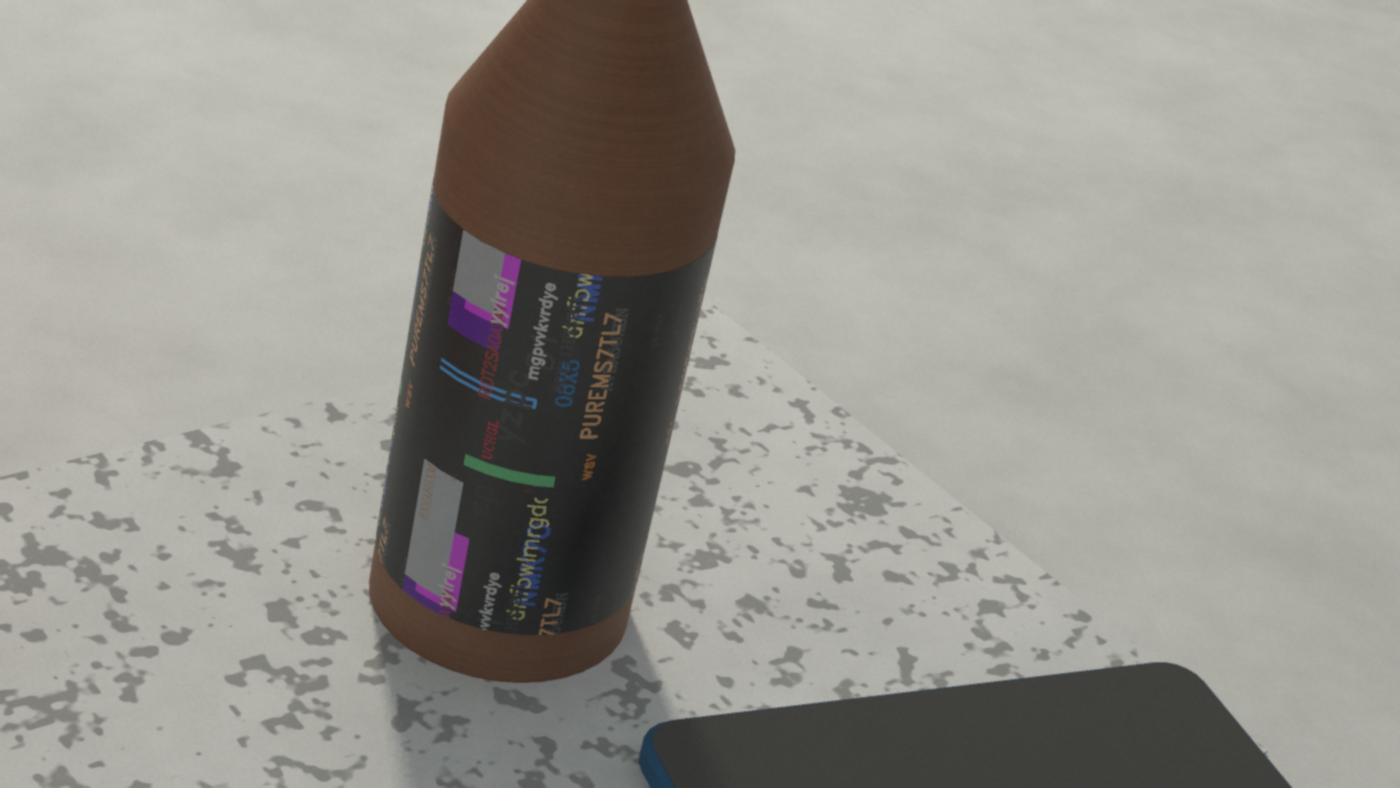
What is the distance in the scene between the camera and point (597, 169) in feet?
1.74

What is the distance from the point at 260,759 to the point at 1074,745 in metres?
0.20

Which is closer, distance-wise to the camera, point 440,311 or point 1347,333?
point 440,311

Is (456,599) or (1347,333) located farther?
(1347,333)

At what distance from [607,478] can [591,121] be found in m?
0.09

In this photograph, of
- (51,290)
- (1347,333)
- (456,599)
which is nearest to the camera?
(456,599)

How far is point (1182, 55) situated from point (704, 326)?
1.170ft

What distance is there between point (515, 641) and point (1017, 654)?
0.14 metres

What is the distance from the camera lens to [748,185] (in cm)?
85.5

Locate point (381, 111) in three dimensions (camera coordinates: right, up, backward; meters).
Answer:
(-0.109, 0.096, -0.847)

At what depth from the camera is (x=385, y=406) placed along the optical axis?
693 mm

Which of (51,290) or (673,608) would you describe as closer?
(673,608)

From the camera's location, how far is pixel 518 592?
588 mm

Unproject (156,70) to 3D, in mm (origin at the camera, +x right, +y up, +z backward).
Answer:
(-184, 109, -839)

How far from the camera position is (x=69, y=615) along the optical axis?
1.939ft

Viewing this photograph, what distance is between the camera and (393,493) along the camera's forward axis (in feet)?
1.96

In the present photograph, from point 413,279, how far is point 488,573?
0.19 m

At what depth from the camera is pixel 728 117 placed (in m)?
0.90

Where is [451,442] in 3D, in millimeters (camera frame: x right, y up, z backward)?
(-57, -11, -572)

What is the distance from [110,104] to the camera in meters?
0.81

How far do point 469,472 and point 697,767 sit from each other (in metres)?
0.09

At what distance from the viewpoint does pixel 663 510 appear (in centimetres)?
67.7

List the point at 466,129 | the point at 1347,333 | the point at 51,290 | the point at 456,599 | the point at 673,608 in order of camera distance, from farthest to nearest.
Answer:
the point at 1347,333, the point at 51,290, the point at 673,608, the point at 456,599, the point at 466,129
